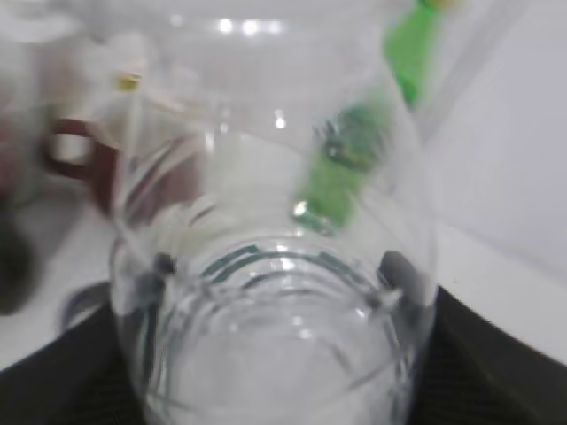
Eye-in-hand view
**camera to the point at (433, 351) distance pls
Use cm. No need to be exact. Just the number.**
8

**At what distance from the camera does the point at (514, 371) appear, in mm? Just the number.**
67

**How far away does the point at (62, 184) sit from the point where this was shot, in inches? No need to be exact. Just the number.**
14

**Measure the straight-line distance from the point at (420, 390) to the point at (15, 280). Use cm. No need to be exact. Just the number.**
28

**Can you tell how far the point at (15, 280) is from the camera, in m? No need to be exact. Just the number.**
0.29

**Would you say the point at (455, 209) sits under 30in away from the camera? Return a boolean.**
True

